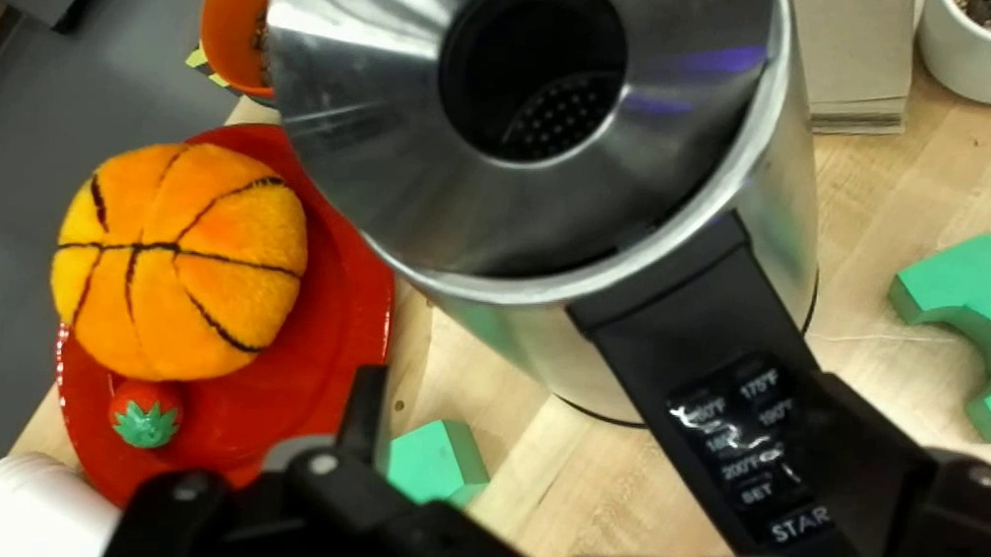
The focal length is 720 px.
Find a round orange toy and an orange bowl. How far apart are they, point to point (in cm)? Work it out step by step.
Round orange toy: pixel (178, 261), depth ~ 37.2 cm
Orange bowl: pixel (229, 18), depth ~ 45.0 cm
Gap in the image plane ~ 15.7 cm
Depth gap = 45.0 - 37.2 = 7.8 cm
Total distance = sqrt(gap in the image plane**2 + depth gap**2) = sqrt(15.7**2 + 7.8**2) = 17.5 cm
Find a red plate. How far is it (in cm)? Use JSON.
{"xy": [336, 318], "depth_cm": 42.7}
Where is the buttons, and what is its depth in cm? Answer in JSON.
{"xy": [739, 446], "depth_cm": 15.5}
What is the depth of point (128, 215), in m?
0.381
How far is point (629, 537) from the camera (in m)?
0.351
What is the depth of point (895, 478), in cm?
12.3
